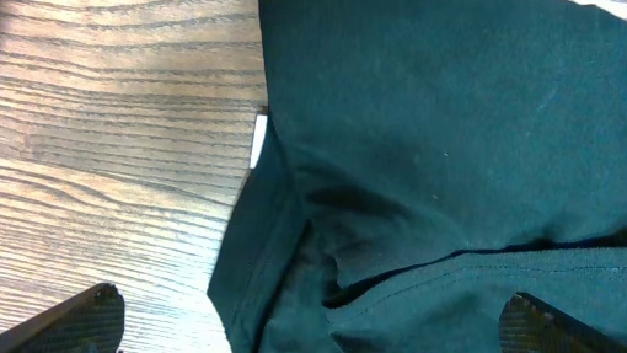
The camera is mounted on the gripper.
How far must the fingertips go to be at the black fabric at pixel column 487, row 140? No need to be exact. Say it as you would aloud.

twelve centimetres

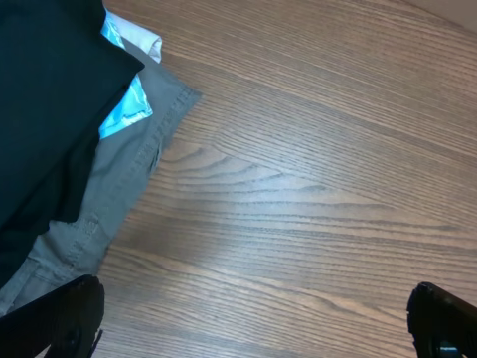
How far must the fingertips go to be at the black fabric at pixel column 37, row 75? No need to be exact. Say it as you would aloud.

twenty-one centimetres

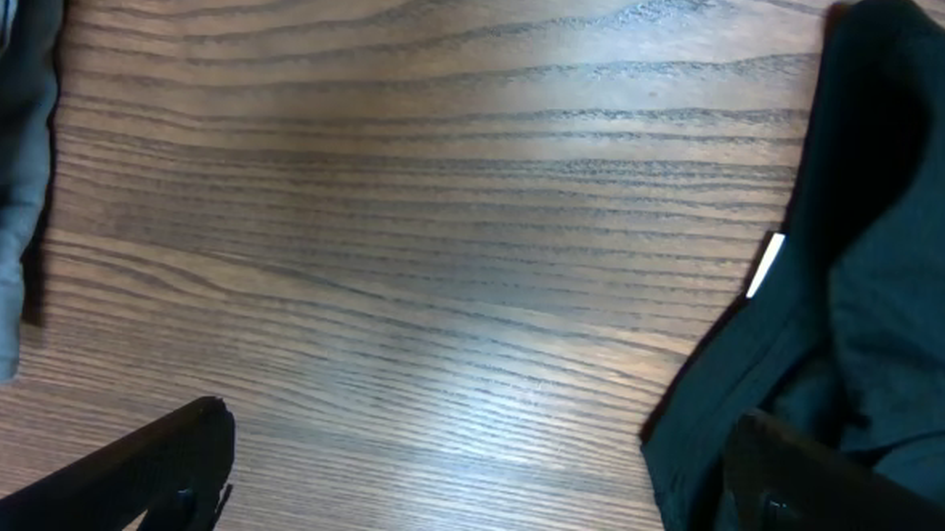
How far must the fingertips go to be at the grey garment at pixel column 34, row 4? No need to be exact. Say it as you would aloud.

eighteen centimetres

